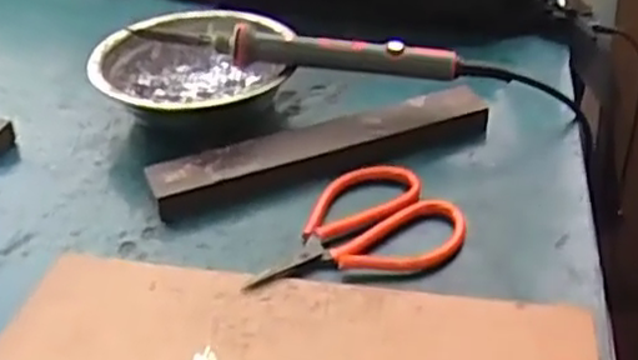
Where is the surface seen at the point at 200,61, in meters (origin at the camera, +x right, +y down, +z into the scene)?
(-0.081, -0.082, 0.562)

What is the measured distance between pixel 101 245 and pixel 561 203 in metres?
0.249

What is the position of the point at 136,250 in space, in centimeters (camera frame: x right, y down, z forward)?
(-9.3, 3.5, 43.3)

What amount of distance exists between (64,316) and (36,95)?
22.3 centimetres

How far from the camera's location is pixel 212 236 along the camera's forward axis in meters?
0.441

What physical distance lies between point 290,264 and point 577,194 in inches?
6.70

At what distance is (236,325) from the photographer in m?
0.387

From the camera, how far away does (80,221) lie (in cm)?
45.1

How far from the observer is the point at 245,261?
42.2 centimetres

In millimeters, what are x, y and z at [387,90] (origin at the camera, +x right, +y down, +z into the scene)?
(46, -59, 526)

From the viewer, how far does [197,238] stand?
0.441m

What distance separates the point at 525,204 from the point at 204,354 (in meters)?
0.195

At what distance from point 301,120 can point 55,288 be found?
0.635 ft

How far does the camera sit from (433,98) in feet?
1.667

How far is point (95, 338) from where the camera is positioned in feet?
1.246

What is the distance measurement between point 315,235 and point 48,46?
0.314m

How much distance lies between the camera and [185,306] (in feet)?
1.297

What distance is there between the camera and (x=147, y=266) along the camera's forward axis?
420mm
